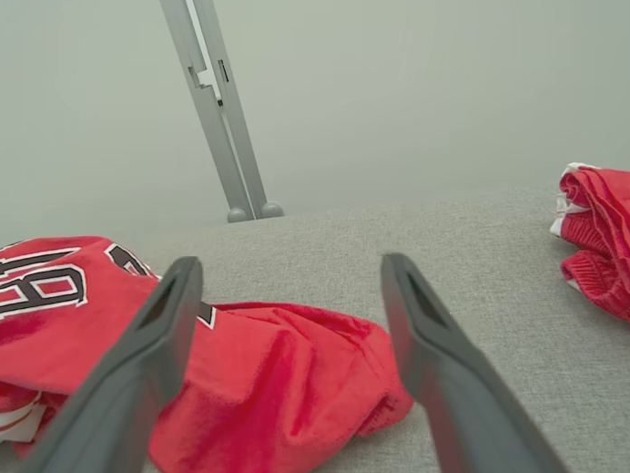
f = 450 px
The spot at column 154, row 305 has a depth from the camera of 90 mm.
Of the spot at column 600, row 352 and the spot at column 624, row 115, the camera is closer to the spot at column 600, row 352.
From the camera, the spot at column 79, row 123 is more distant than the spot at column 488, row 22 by 118 mm.
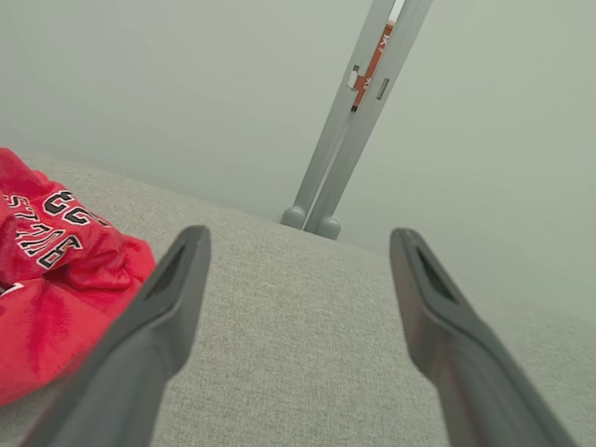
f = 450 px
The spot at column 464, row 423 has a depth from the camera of 69 mm.
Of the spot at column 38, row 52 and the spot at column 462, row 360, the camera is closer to the spot at column 462, row 360.
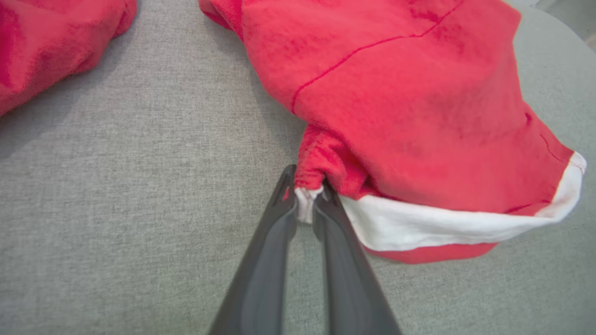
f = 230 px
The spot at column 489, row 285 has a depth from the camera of 147 mm.
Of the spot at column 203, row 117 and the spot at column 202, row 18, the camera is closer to the spot at column 203, row 117.
